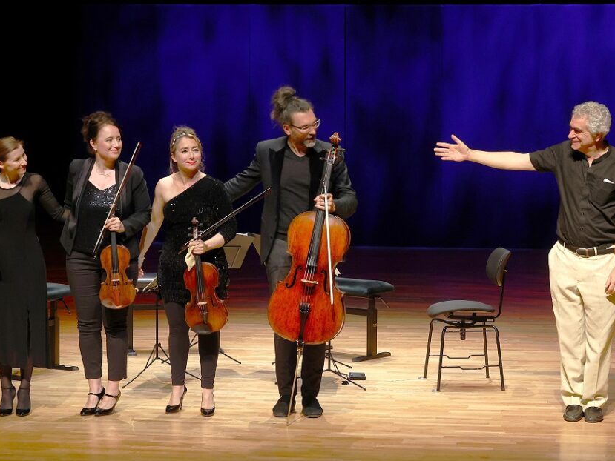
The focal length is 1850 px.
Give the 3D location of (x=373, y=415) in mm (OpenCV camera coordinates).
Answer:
(305, 856, 8541)

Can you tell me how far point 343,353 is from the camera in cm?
1134

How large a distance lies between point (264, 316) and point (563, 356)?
18.4 feet

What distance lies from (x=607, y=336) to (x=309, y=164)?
1544 millimetres

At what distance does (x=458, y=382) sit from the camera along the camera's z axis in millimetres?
9849

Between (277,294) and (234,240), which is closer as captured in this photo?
(277,294)

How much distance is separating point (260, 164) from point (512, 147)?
14372 millimetres

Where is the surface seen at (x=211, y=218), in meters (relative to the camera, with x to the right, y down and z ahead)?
(-0.43, -0.06, 8.33)

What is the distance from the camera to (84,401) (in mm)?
9063

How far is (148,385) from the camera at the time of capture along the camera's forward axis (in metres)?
9.76

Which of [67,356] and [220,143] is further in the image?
[220,143]

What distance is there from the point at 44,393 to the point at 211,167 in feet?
47.2

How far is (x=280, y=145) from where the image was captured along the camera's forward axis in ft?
27.3

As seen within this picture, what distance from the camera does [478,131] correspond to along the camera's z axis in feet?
73.8

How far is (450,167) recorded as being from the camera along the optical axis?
22825 mm

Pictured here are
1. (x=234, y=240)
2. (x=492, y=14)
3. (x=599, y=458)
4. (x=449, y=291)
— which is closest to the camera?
(x=599, y=458)

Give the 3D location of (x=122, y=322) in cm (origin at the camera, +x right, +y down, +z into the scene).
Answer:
(-85, 42, 849)

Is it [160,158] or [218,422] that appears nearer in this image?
[218,422]

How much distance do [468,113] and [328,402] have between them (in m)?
13.8

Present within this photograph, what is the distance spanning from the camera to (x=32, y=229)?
8.46 m

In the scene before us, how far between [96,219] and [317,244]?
126 cm

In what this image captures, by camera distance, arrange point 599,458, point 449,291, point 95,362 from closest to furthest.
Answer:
1. point 599,458
2. point 95,362
3. point 449,291

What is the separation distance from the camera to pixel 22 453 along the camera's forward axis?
7.30 metres
